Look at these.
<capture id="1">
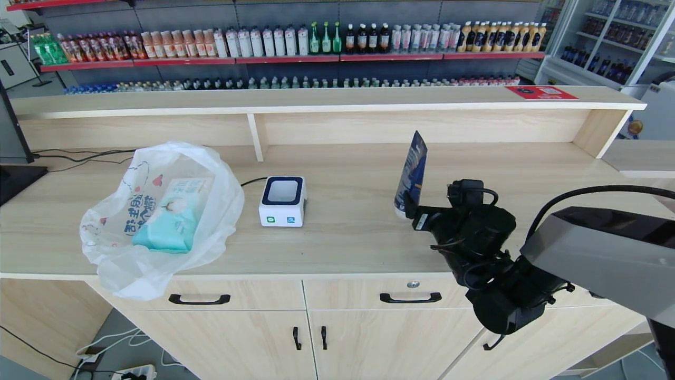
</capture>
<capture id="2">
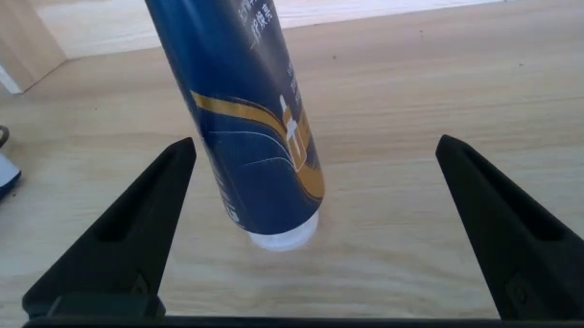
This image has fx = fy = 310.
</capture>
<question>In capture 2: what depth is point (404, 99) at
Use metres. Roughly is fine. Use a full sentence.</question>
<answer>Point (404, 99) lies at roughly 0.27 m from the camera.</answer>
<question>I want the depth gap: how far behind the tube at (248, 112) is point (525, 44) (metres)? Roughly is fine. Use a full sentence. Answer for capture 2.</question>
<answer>How much farther point (525, 44) is than the tube at (248, 112) from the camera: 0.18 m.</answer>
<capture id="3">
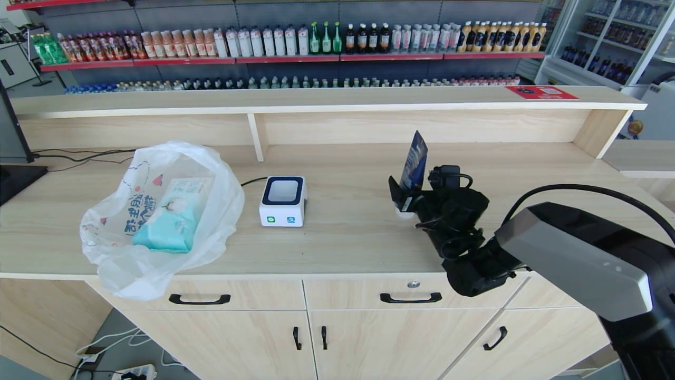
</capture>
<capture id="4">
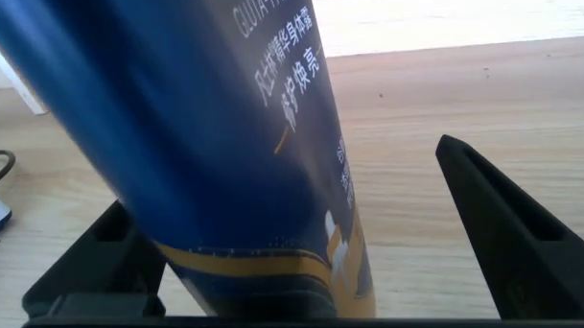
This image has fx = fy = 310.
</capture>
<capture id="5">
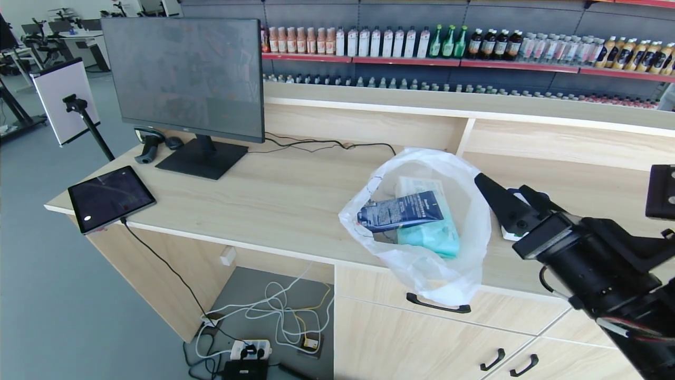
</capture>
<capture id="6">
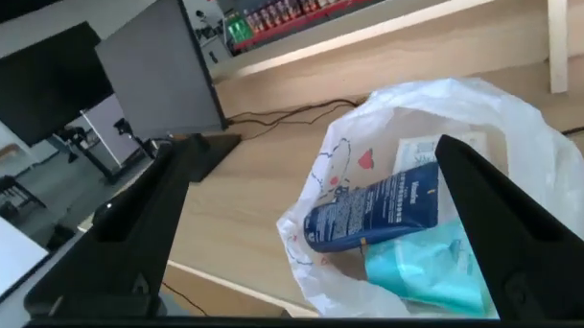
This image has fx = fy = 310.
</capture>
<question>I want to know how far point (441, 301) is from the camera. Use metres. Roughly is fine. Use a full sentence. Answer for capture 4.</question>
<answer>Relative to the camera, point (441, 301) sits at a depth of 0.15 m.</answer>
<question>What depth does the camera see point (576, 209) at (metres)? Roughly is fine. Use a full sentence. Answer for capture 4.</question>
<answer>Point (576, 209) has a depth from the camera of 0.17 m.</answer>
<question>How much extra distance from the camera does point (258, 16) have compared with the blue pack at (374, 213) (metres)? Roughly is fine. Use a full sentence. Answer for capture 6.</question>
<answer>Along the optical axis, point (258, 16) lies beyond the blue pack at (374, 213) by 1.95 m.</answer>
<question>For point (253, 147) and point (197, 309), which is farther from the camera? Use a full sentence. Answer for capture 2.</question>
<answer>Comparing point (253, 147) with point (197, 309), the object at greater depth is point (197, 309).</answer>
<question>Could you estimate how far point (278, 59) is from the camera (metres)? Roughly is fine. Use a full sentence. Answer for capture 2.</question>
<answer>From the lens, point (278, 59) is about 0.12 m away.</answer>
